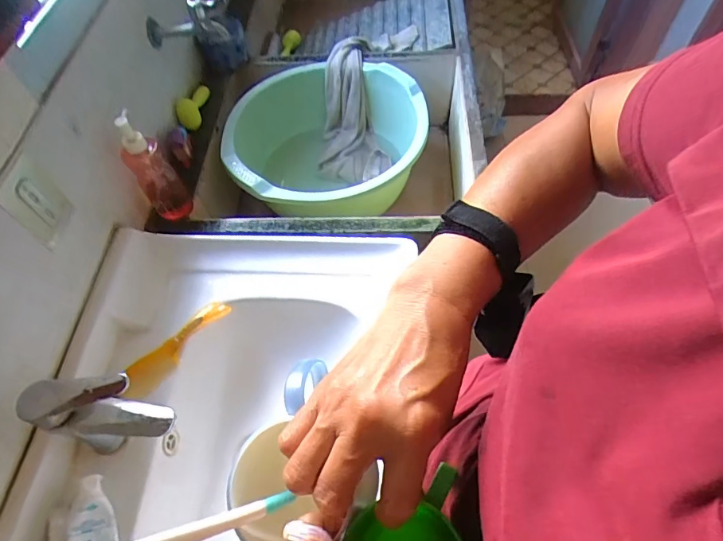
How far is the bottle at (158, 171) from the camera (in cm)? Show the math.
Opposite edges: (117, 116), (183, 218)
Real size across the line of sight ~ 19.0 cm
Apparent size = sqrt((183 - 117)**2 + (218 - 116)**2) = 121 px
Focal length ~ 460 px
Distance from the camera = focal length * real size / apparent size = 460 * 19.0 / 121 = 72.2 cm
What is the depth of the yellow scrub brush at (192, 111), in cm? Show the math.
Opposite edges: (201, 84), (187, 130)
Real size across the line of sight ~ 9.5 cm
Apparent size = sqrt((201 - 187)**2 + (130 - 84)**2) = 48 px
Distance from the camera = focal length * real size / apparent size = 460 * 9.5 / 48 = 91.0 cm
